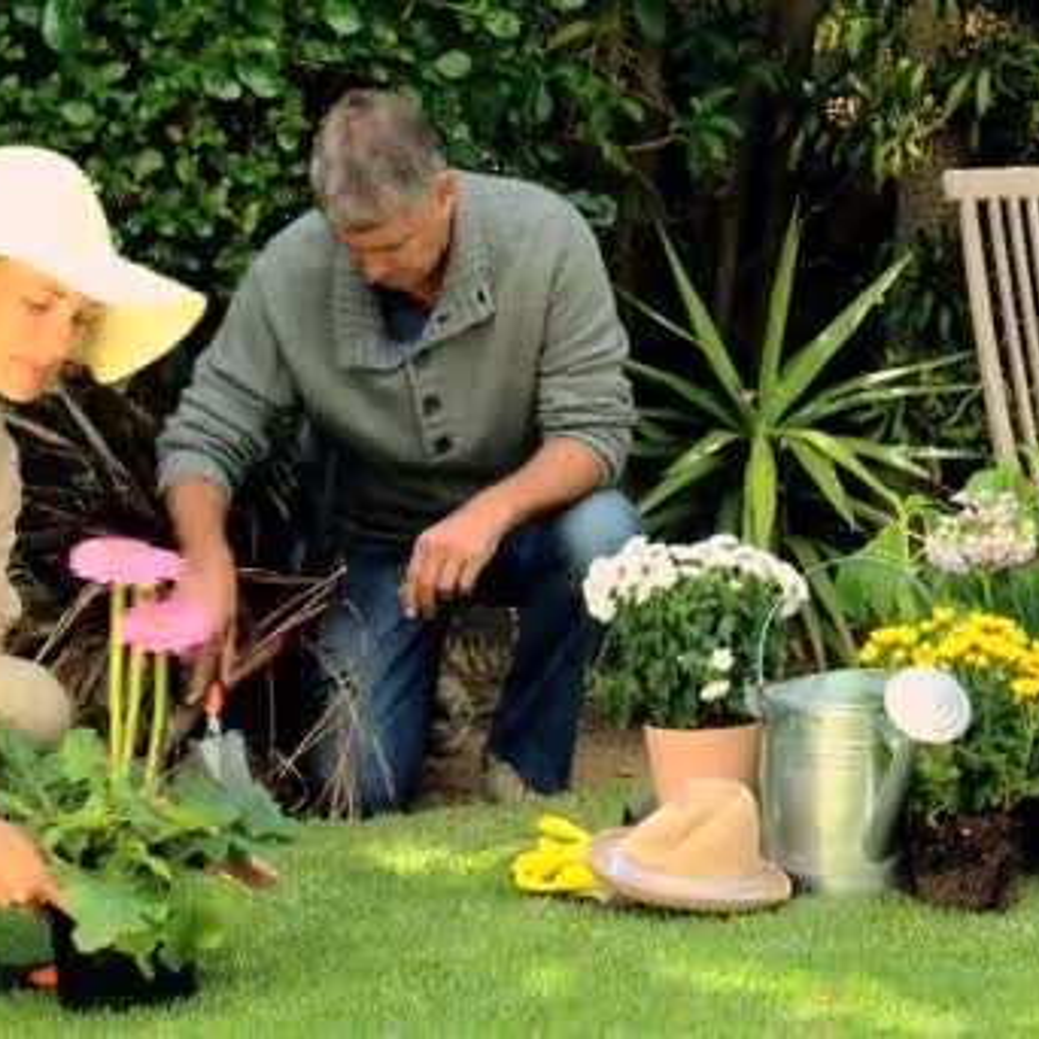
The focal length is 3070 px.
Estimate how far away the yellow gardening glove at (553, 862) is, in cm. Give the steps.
Opposite edges: (511, 883), (603, 883)
Physical size ≈ 12.8 cm
Size in the image = 603 − 511 = 92 px
Distance from the camera = focal length × physical size / size in the image = 3070 × 12.8 / 92 = 427.1 cm
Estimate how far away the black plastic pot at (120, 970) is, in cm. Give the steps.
Opposite edges: (49, 931), (197, 991)
Physical size ≈ 18.8 cm
Size in the image = √((197 − 49)² + (991 − 931)²) = 160 px
Distance from the camera = focal length × physical size / size in the image = 3070 × 18.8 / 160 = 360.7 cm
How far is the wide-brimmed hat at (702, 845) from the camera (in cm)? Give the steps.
Opposite edges: (593, 872), (785, 872)
Physical size ≈ 25.8 cm
Size in the image = 785 − 593 = 192 px
Distance from the camera = focal length × physical size / size in the image = 3070 × 25.8 / 192 = 412.5 cm
